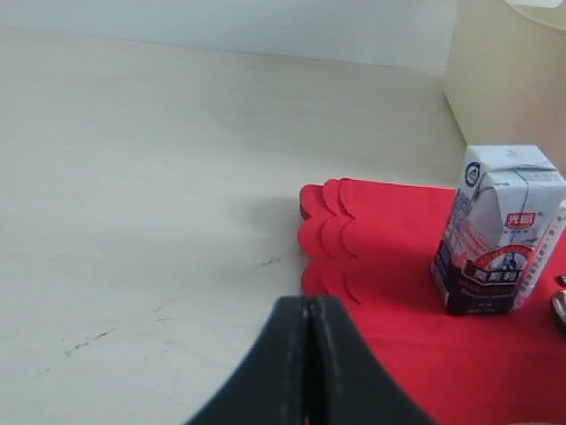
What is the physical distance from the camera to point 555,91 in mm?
402

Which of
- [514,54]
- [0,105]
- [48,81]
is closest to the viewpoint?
[514,54]

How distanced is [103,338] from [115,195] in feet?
0.46

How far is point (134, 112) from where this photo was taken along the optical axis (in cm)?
54.4

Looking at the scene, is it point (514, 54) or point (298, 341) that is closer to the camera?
point (298, 341)

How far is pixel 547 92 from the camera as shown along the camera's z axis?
40.8cm

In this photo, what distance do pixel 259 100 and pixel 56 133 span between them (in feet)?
0.64

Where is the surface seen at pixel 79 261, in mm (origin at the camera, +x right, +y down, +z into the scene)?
(-135, 32, 382)

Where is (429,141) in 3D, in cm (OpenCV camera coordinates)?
(14.2, -6.8, 53.4)

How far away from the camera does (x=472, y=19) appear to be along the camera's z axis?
513mm

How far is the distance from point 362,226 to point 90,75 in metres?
0.36

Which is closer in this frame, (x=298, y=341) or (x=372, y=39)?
(x=298, y=341)

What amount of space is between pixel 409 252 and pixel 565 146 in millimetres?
156

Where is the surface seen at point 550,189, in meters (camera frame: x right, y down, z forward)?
(0.138, -0.012, 0.285)

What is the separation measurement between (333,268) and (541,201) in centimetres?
14.0

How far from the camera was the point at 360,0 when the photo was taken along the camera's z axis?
0.62m

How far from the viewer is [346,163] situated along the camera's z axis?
1.625ft

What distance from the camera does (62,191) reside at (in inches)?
17.27

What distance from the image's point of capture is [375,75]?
0.65 metres

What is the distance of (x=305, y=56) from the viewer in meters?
0.67

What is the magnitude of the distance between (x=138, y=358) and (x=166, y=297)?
0.05 m

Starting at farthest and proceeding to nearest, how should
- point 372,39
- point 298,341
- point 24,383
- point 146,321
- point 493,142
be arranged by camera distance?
point 372,39
point 493,142
point 146,321
point 24,383
point 298,341

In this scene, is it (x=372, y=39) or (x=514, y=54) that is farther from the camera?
(x=372, y=39)
